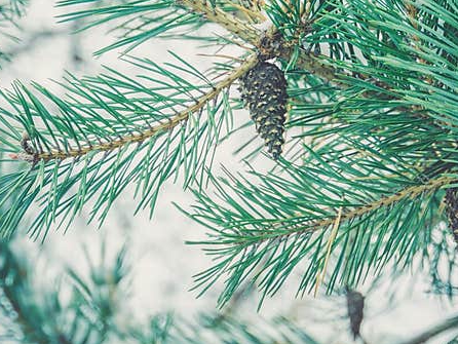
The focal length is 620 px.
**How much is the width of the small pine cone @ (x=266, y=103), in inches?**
0.7 inches

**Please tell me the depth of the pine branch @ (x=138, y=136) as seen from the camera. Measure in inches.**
11.5 inches

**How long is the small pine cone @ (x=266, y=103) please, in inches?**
1.7 inches

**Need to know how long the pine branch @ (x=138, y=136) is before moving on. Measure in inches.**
4.8 inches

